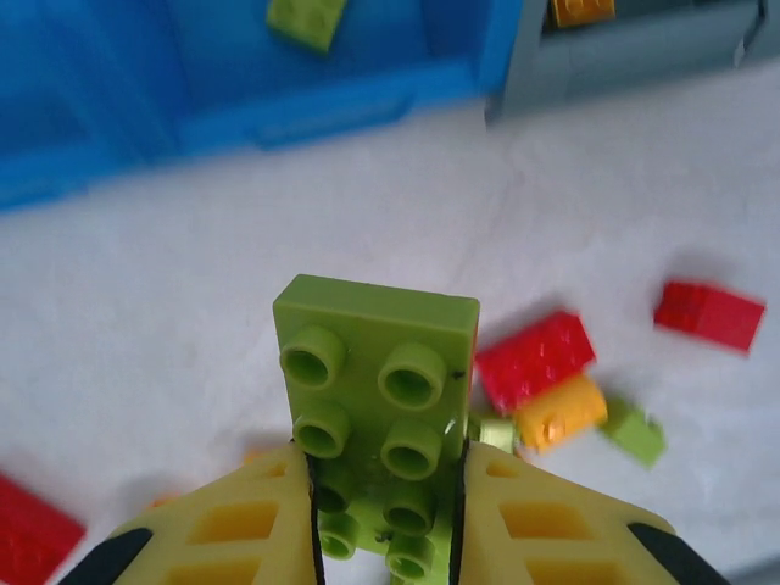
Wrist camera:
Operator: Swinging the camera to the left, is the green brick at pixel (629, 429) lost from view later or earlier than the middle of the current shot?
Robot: Earlier.
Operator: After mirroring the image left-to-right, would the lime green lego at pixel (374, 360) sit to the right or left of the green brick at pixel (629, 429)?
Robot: Right.
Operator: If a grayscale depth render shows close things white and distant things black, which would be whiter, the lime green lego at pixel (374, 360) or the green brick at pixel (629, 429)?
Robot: The lime green lego.
